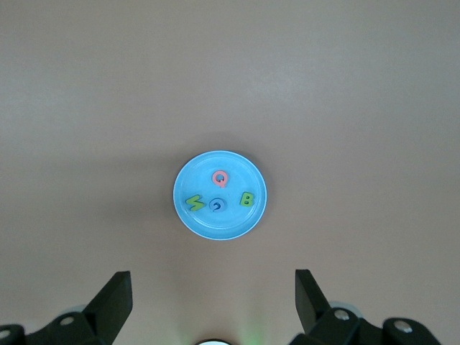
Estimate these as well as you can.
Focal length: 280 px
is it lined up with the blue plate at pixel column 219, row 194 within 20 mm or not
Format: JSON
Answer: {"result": false}
